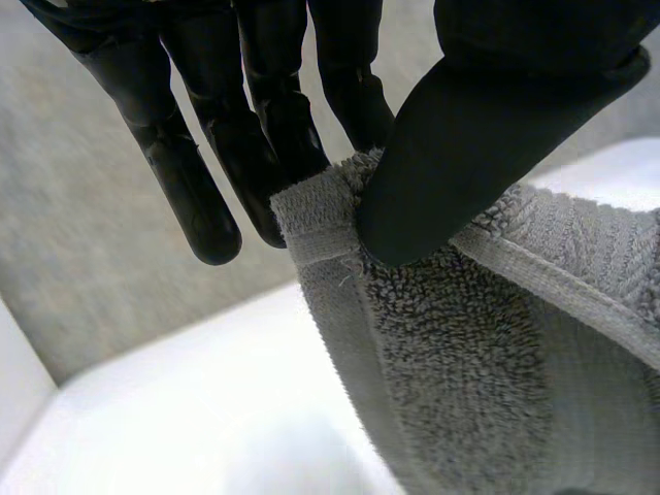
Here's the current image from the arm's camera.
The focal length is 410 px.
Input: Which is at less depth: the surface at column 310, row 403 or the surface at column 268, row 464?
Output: I'd say the surface at column 268, row 464.
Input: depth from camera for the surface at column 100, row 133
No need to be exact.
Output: 24 inches, roughly.
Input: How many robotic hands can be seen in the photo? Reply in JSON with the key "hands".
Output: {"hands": 1}
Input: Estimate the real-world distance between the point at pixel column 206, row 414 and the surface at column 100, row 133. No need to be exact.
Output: 18 inches
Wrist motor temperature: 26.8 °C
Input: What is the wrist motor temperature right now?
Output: The wrist motor temperature is 26.8 °C.
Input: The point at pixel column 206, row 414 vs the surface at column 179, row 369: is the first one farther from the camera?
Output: No.
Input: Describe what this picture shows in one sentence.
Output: A black robotic hand pinches the edge of a grey terry cloth towel above a white surface, with a blurry grey-beige area behind it.
